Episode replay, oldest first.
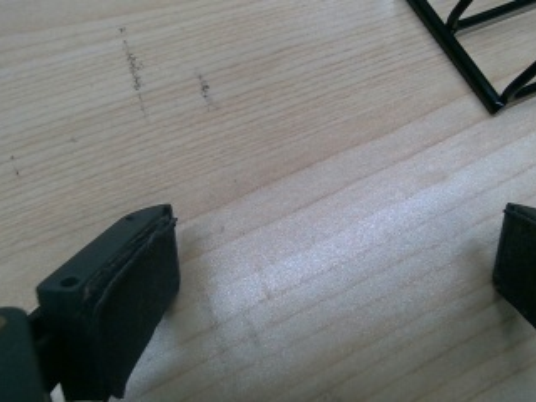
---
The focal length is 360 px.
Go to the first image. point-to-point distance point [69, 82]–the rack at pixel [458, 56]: 13.5 centimetres
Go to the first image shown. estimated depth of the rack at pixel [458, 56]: 12.0 centimetres
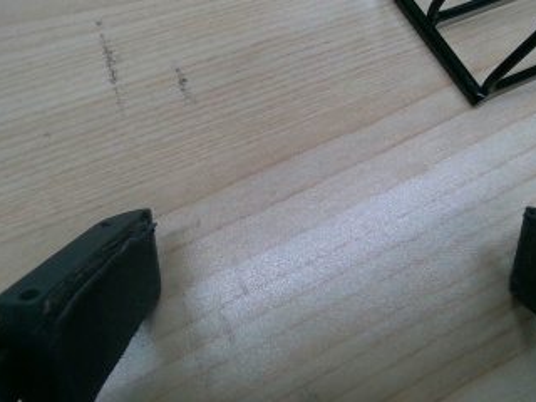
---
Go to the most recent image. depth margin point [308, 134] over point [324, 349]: 2.2 centimetres
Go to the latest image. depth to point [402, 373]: 8.9 centimetres
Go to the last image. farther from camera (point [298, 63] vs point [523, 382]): point [298, 63]
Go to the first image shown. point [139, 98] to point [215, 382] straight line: 9.3 centimetres
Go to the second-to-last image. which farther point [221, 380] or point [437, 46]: point [437, 46]
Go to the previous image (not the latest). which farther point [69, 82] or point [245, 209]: point [69, 82]
